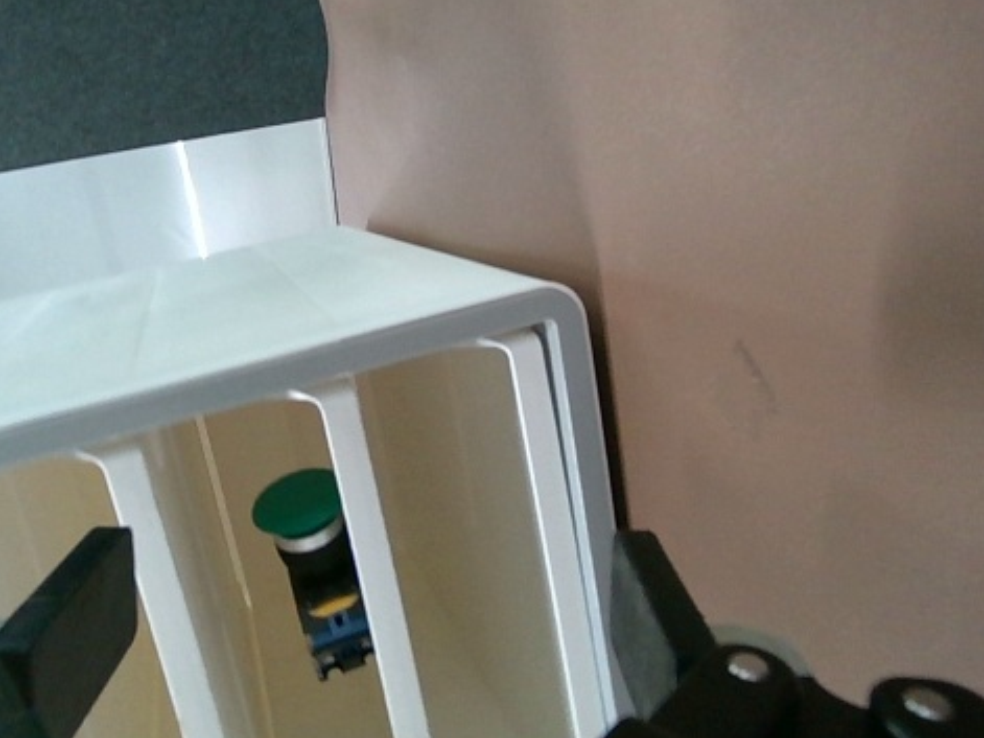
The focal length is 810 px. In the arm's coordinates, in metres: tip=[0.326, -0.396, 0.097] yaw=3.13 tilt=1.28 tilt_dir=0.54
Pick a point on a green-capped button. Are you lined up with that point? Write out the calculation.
Green-capped button: at (299, 504)
Spot straight below the gripper: (794, 438)
Offset right in the picture ≈ -0.113 m
Offset up in the picture ≈ -0.110 m
Picture right, in the arm's axes = (cos(yaw), sin(yaw)) = (cos(3.13), sin(3.13)) = (-1.000, 0.012)
Picture up, in the arm's axes = (-sin(yaw), cos(yaw)) = (-0.012, -1.000)
Move = offset right * picture right + offset up * picture up = -0.113 * (-1.000, 0.012) + (-0.110) * (-0.012, -1.000) = (0.114, 0.109) m
Target = tip + move = (0.326, -0.396) + (0.114, 0.109) = (0.440, -0.287) m
Distance to move = sqrt(0.114^2 + 0.109^2) = 0.158 m
Lined up (within 0.02 m)? 0.158 >= 0.02, so no
